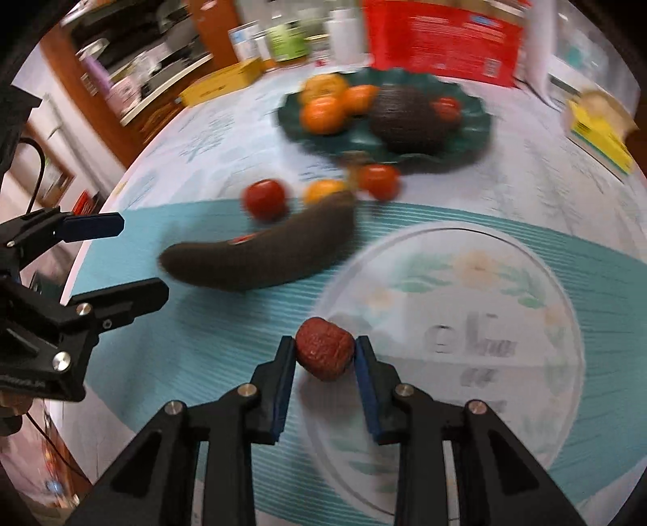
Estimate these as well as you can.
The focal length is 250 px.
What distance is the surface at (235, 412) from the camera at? 7 cm.
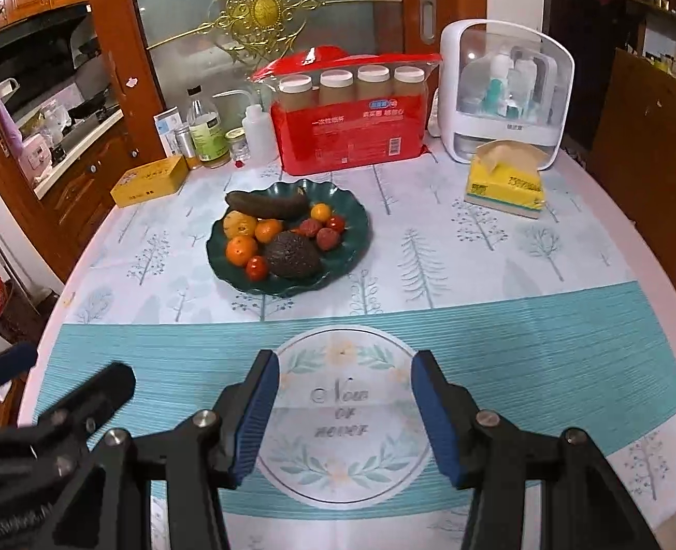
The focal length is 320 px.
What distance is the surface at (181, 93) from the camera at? 61 cm.
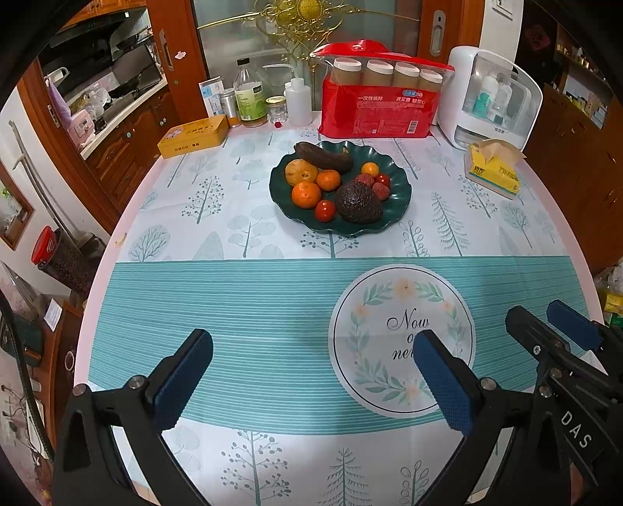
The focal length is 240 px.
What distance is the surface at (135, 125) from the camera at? 106 cm.
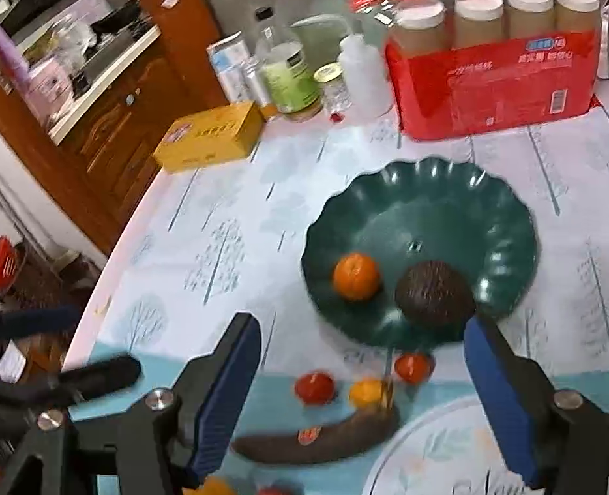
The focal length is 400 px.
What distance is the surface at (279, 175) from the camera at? 56 cm.
